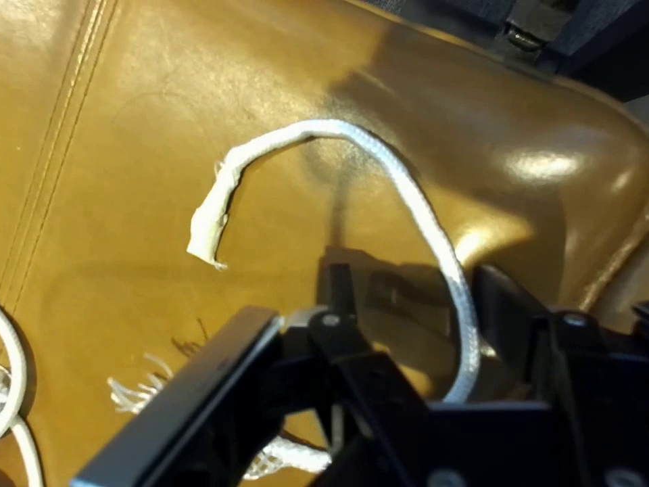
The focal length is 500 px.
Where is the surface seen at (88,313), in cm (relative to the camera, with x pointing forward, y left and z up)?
(23.7, 11.2, -3.3)

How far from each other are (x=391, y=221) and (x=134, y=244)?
117 millimetres

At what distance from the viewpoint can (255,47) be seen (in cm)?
20.0

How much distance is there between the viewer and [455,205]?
0.621 feet

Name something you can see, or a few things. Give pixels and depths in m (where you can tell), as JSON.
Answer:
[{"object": "seat", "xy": [134, 202], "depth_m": 0.223}, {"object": "white rope", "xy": [400, 176]}]

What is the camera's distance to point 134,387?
235 mm

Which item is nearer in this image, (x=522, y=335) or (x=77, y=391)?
(x=522, y=335)

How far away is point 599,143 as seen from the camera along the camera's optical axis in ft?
0.56

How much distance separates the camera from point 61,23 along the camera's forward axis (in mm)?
218

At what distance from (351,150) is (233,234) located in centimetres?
6.2

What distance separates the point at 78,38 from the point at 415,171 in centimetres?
15.7

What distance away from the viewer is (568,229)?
0.18 meters

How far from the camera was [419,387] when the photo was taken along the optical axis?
0.20 m

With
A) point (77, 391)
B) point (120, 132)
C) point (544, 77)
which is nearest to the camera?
point (544, 77)

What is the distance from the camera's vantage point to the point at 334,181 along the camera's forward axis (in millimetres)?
200

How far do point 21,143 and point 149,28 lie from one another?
0.08 m

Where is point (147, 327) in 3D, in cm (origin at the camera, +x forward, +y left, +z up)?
(23.0, 8.1, -3.9)

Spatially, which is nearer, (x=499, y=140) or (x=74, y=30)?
(x=499, y=140)
